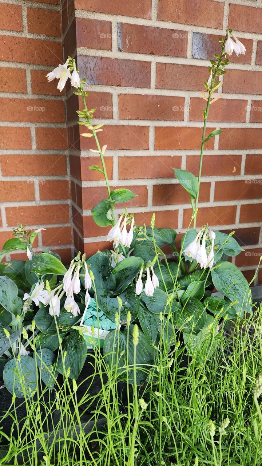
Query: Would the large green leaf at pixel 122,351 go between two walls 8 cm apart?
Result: no
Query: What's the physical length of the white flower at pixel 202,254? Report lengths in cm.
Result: 7.9 cm
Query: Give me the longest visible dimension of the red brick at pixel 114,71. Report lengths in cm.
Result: 19.3 cm
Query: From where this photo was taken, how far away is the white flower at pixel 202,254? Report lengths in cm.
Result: 96.1 cm
